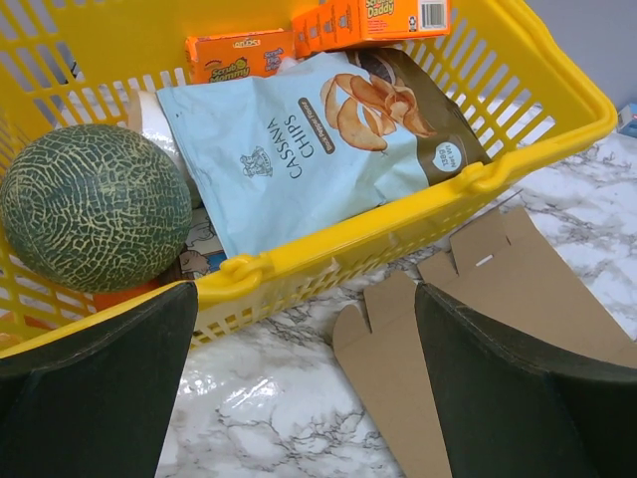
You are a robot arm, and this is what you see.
Query: Suppose the lens faces north horizontally: is the cardboard at pixel (x=501, y=268) more to the west or east of the image centre?
Result: east
Query: If the photo were rotated a quarter turn clockwise, would the yellow basket at pixel (x=523, y=95) end up nearer the top or bottom?
Result: bottom
